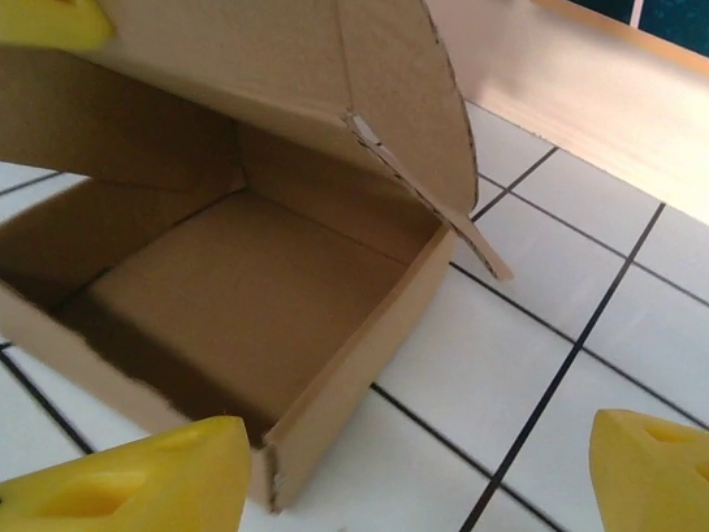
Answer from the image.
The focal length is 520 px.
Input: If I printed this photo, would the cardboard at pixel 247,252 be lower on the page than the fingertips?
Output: no
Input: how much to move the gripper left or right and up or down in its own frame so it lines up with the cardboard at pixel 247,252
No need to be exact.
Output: 4 inches left, 2 inches down
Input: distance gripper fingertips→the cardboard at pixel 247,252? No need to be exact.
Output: 9 inches
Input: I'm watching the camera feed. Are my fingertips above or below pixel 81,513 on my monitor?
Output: above
